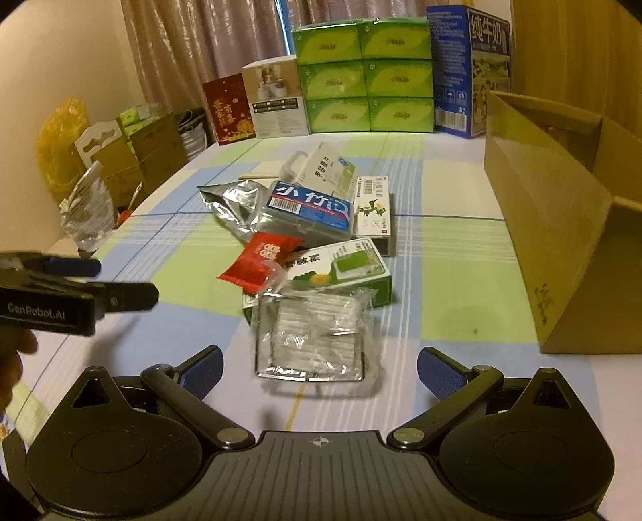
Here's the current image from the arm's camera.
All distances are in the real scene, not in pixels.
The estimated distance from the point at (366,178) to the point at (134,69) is 199.7 centimetres.
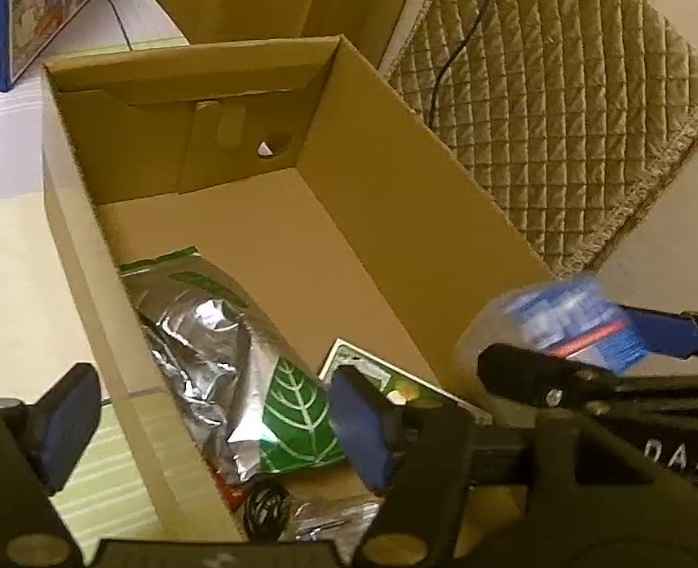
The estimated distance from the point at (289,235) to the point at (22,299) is 19.9 centimetres.
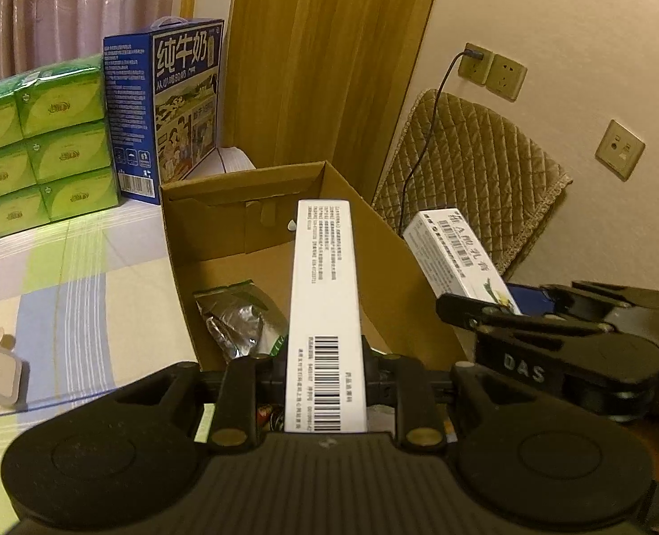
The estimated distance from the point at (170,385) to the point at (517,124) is 75.7 centimetres.
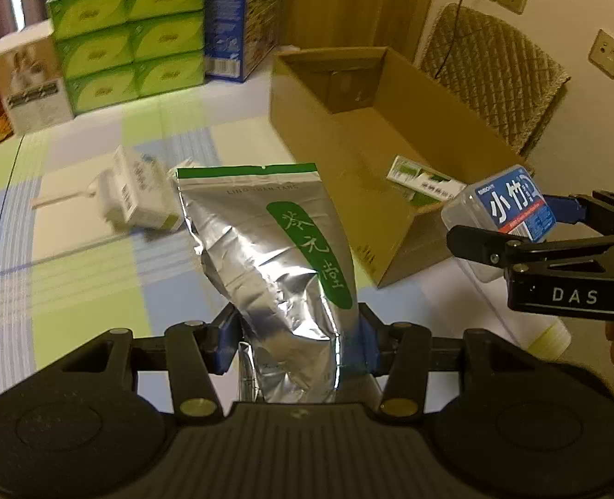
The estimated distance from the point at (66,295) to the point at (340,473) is 39.5 centimetres.
